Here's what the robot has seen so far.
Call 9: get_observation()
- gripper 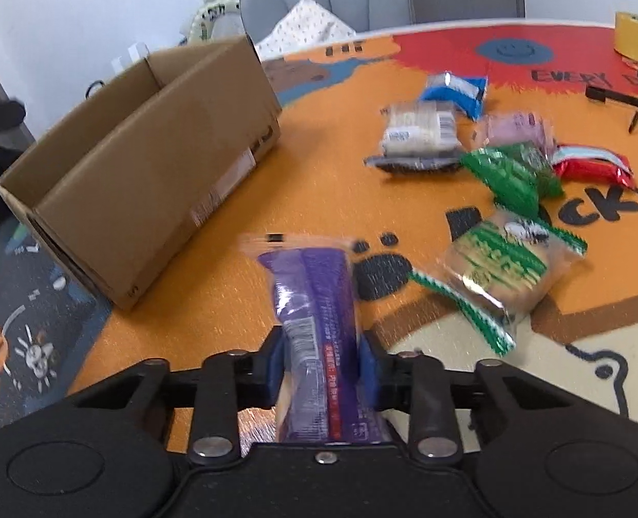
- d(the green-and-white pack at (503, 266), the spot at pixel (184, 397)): 150 mm
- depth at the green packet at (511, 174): 194 mm
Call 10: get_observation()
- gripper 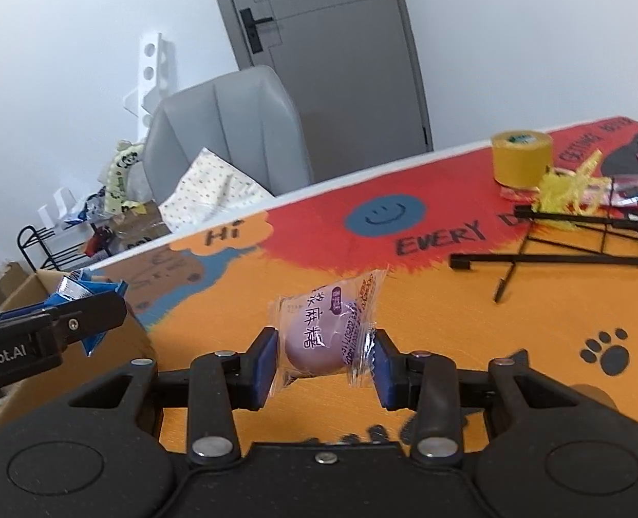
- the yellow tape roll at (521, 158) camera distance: 394 mm
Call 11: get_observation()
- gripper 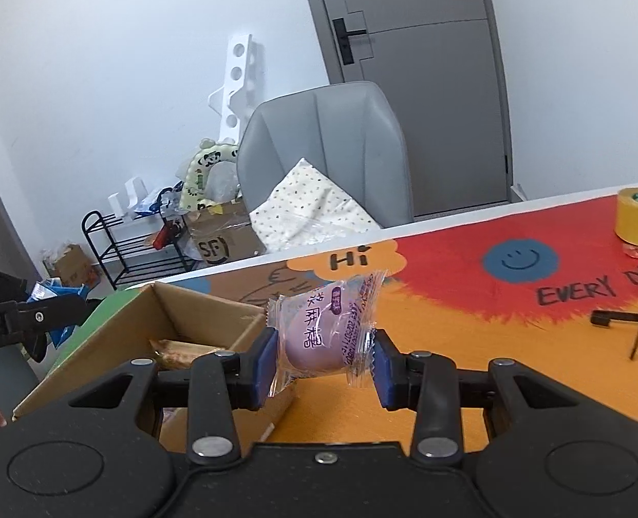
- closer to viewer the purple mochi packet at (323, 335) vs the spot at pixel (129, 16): the purple mochi packet at (323, 335)
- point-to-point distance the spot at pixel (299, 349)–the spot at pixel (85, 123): 2416 mm
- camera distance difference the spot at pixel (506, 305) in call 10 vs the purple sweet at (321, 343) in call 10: 153 mm
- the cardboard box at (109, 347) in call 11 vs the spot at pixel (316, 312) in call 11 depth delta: 186 mm
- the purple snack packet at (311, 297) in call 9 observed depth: 142 mm
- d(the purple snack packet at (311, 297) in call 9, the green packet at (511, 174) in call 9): 138 mm
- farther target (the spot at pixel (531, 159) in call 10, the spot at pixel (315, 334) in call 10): the spot at pixel (531, 159) in call 10
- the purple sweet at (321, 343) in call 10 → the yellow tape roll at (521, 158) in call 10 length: 380 mm
